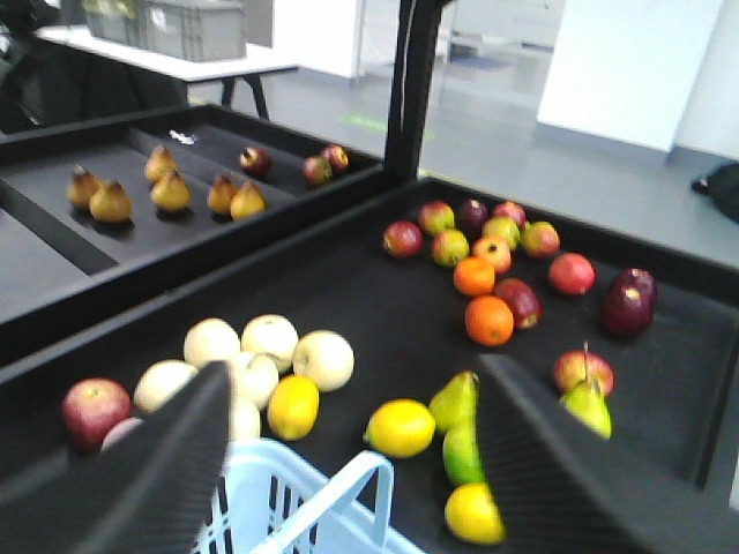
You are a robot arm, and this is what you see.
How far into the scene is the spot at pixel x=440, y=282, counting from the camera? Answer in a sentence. The range from the camera to the spot at pixel x=440, y=282 is 108.8 cm.
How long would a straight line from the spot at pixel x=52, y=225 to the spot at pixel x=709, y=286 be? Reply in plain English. Straight-line distance, the spot at pixel x=52, y=225 to the spot at pixel x=709, y=286: 125.7 cm.
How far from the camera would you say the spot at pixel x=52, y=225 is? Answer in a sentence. The scene depth at the spot at pixel x=52, y=225 is 110.7 cm.
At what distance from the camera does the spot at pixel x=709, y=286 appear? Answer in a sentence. The spot at pixel x=709, y=286 appears at a camera distance of 109.1 cm.
